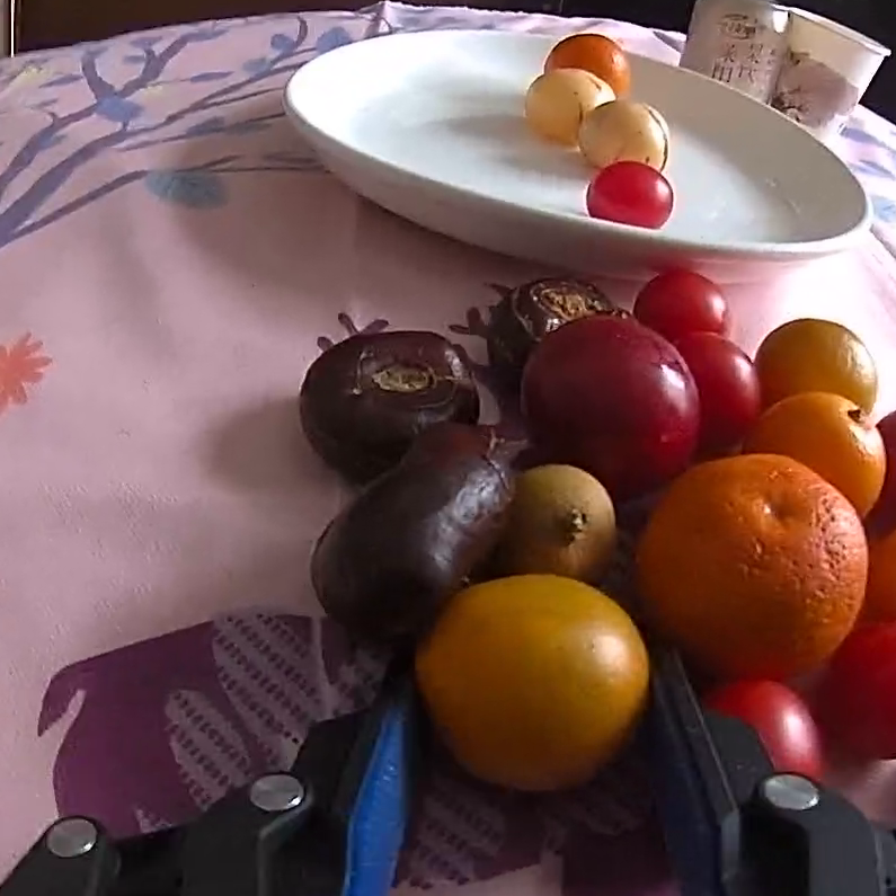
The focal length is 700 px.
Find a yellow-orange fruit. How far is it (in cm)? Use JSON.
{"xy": [533, 681], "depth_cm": 9.8}
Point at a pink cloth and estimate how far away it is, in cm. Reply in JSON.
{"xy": [91, 485], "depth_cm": 14.2}
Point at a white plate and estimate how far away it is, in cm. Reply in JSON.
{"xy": [431, 122], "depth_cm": 28.9}
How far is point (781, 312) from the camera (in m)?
0.239
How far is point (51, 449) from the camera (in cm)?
14.6
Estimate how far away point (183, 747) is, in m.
0.111
